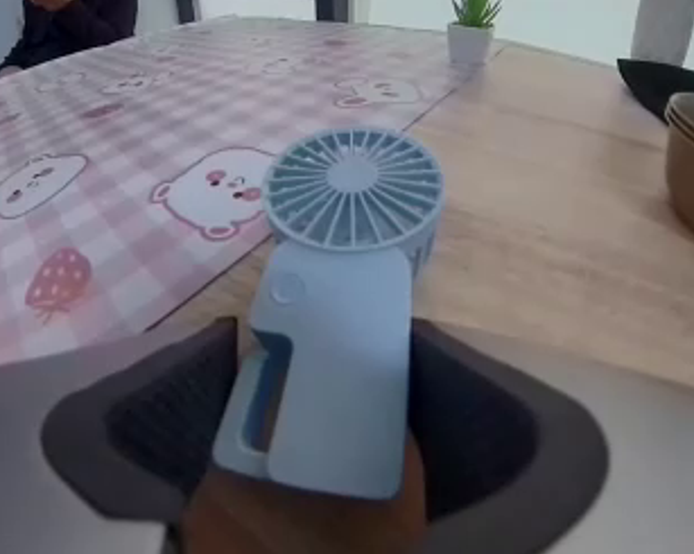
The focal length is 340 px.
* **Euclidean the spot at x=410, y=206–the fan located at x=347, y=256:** 2.6 cm.
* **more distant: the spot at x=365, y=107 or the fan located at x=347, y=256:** The spot at x=365, y=107.
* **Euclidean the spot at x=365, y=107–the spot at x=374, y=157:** 17.8 cm.
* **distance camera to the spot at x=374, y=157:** 11.3 cm.
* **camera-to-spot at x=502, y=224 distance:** 16.6 cm.
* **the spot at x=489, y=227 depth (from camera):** 16.5 cm.
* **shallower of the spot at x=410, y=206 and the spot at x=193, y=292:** The spot at x=410, y=206.
